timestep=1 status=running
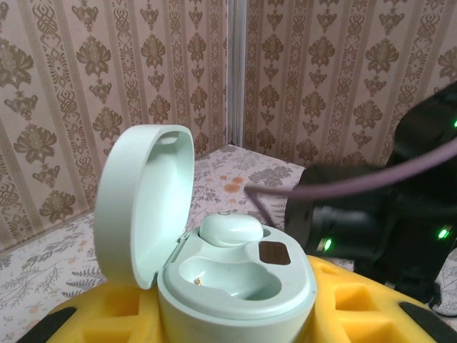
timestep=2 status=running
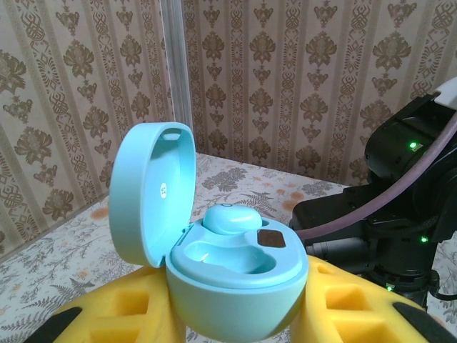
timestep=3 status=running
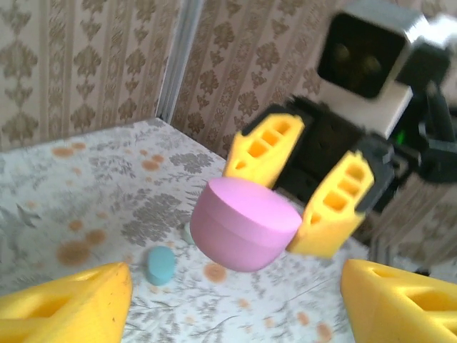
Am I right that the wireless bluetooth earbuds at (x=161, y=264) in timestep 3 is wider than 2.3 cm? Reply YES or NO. YES.
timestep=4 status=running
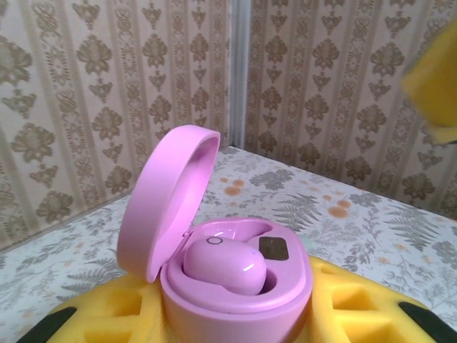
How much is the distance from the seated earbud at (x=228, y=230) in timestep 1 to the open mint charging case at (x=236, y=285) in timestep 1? The vector from the seated earbud at (x=228, y=230) in timestep 1 to the open mint charging case at (x=236, y=285) in timestep 1 has a length of 2.0 cm.
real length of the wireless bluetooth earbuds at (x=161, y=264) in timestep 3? The longest side of the wireless bluetooth earbuds at (x=161, y=264) in timestep 3 is approximately 5.9 cm.
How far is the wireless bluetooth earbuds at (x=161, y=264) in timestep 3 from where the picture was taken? The wireless bluetooth earbuds at (x=161, y=264) in timestep 3 appears at a camera distance of 41.7 cm.
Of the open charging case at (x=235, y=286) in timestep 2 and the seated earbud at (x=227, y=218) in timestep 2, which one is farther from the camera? For the seated earbud at (x=227, y=218) in timestep 2 versus the open charging case at (x=235, y=286) in timestep 2, the deeper object is the seated earbud.
